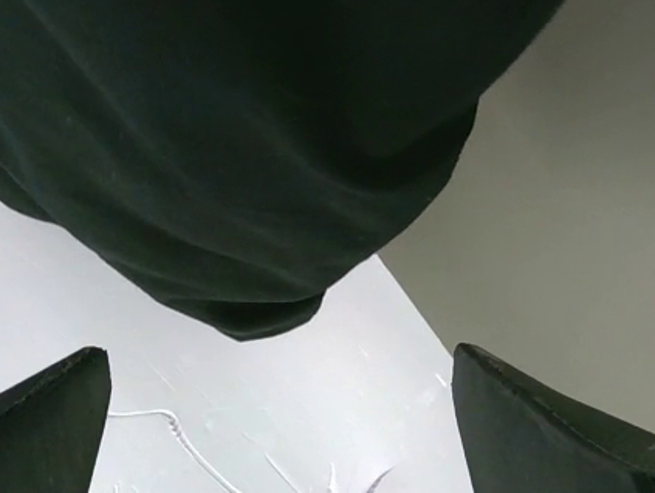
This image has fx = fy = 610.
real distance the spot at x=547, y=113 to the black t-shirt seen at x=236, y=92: 10 cm
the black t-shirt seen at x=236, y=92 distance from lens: 10 cm
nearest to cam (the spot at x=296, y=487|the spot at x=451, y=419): the spot at x=296, y=487
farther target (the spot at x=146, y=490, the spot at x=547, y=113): the spot at x=146, y=490
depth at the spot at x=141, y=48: 10 cm
